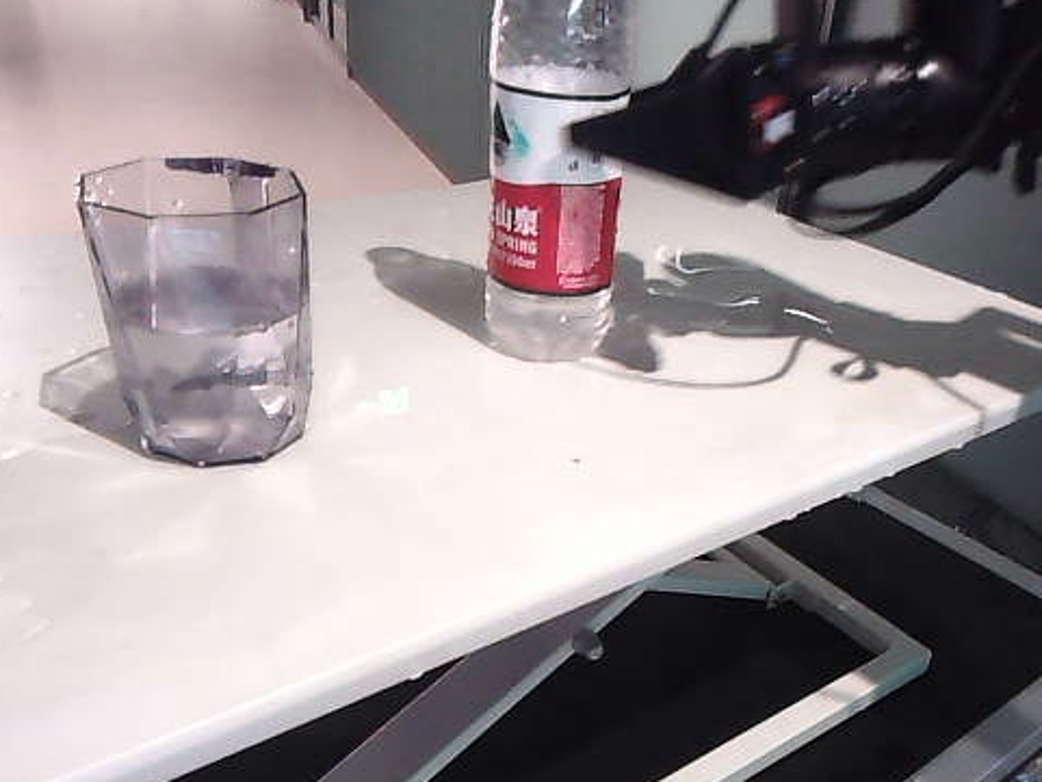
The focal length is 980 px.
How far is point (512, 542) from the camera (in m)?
0.371
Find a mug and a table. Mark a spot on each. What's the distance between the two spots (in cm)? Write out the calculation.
Mug: pixel (196, 306), depth ~ 35.9 cm
Table: pixel (516, 490), depth ~ 40.3 cm
Gap in the image plane ~ 13.2 cm
Depth gap = 40.3 - 35.9 = 4.4 cm
Distance = sqrt(gap in the image plane**2 + depth gap**2) = sqrt(13.2**2 + 4.4**2) = 13.9 cm
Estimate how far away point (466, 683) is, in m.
0.527
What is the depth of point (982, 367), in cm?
53.8
